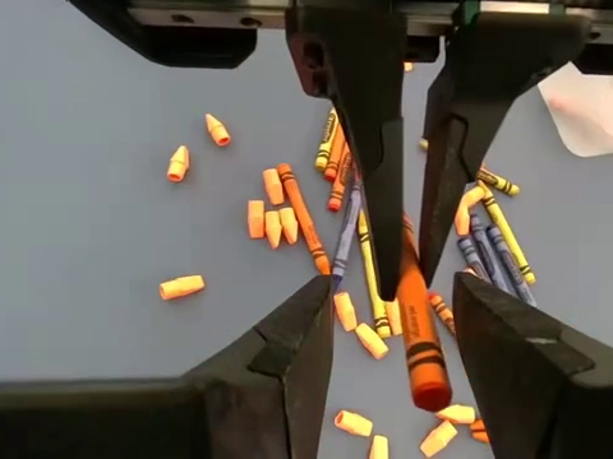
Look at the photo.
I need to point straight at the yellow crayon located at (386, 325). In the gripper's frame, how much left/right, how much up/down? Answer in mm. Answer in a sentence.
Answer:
The gripper should go 12 mm to the right and 105 mm down.
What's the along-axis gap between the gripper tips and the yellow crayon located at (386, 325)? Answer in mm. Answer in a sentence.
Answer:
The fingertips would come level with the yellow crayon located at (386, 325) after a forward move of 143 mm.
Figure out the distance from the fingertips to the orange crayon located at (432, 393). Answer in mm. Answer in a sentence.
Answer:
The straight-line distance between the gripper tips and the orange crayon located at (432, 393) is 29 mm.
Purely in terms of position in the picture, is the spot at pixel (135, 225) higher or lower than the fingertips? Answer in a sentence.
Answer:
The spot at pixel (135, 225) is higher in the picture.
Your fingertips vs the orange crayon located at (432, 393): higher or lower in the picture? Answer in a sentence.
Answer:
The fingertips are higher in the picture.
